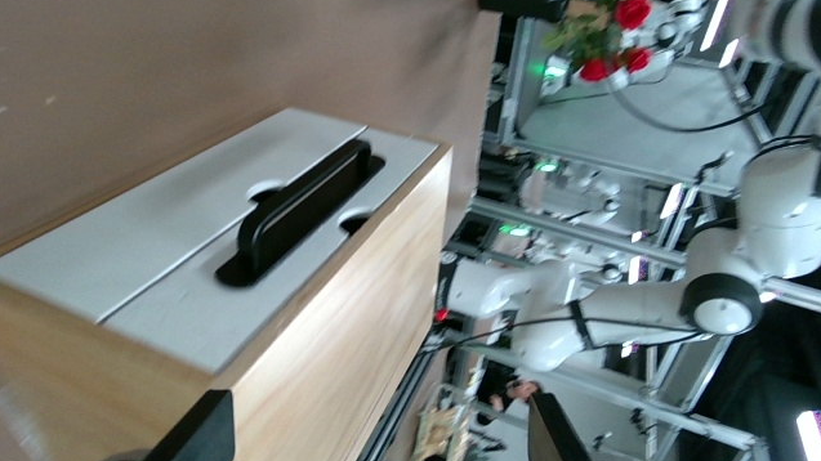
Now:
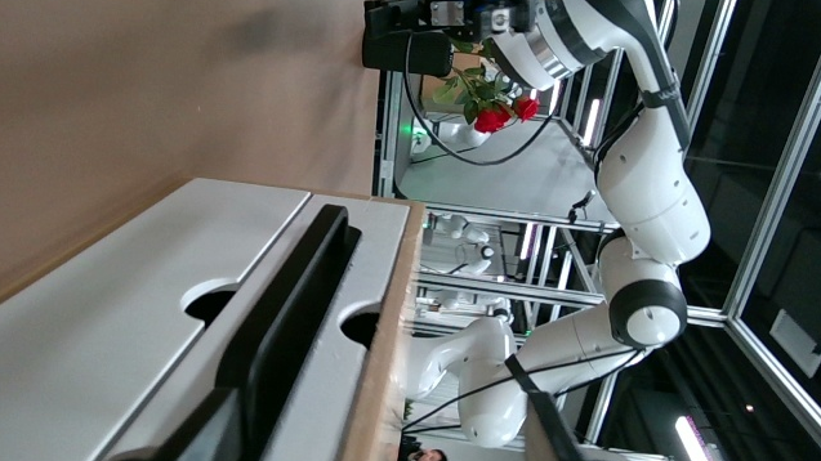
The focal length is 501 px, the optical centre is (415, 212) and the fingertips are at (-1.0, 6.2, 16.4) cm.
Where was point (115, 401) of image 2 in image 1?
[193, 239]
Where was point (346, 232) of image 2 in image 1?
[369, 159]
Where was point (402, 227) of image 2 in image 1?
[422, 161]
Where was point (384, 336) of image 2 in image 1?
[363, 232]
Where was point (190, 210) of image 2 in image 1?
[275, 131]
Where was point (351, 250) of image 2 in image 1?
[373, 173]
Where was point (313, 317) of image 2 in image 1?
[322, 213]
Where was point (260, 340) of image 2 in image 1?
[266, 216]
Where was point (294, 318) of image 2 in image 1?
[301, 210]
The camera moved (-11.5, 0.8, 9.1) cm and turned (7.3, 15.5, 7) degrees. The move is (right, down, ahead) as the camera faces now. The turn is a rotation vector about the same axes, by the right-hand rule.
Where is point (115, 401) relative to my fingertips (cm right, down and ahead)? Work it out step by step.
Match in image 1: (193, 239)
Lens distortion: small
With the camera's turn undone = (193, 239) rotated by (-7.3, -15.5, -7) degrees = (7, 357)
Shift in x = 7 - 115 = -108 px
Pixels from centre = 7 - 415 = -408 px
Depth = (focal length × move right - pixels from centre × move ahead) / shift = (501 × (-11.5) - (-408) × 9.1) / (-108) = (-5761.5 - (-3712.8)) / (-108) = -2048.7 / (-108) = 19.0 cm
Right of the camera = (x - centre x) × depth / focal length = (115 - 415) × 19.0 / 501 = -11.4 cm
Down from the camera = (y - centre y) × depth / focal length = (401 - 212) × 19.0 / 501 = 7.2 cm
Offset = (right, down, depth) - fingertips = (-11.4, 7.2, 19.0) - (-1.0, 6.2, 16.4) = (-10.4, 1.0, 2.6) cm
Between the fingers? no
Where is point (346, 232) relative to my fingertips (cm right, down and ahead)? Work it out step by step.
Match in image 1: (369, 159)
Lens distortion: small
With the camera's turn undone = (369, 159) rotated by (-7.3, -15.5, -7) degrees = (223, 237)
Shift in x = 223 - 346 = -123 px
Pixels from centre = 223 - 415 = -192 px
Depth = (focal length × move right - pixels from centre × move ahead) / shift = (501 × (-11.5) - (-192) × 9.1) / (-123) = (-5761.5 - (-1747.2)) / (-123) = -4014.3 / (-123) = 32.6 cm
Right of the camera = (x - centre x) × depth / focal length = (346 - 415) × 32.6 / 501 = -4.5 cm
Down from the camera = (y - centre y) × depth / focal length = (232 - 212) × 32.6 / 501 = 1.3 cm
Offset = (right, down, depth) - fingertips = (-4.5, 1.3, 32.6) - (-1.0, 6.2, 16.4) = (-3.5, -4.9, 16.2) cm
Between the fingers? no
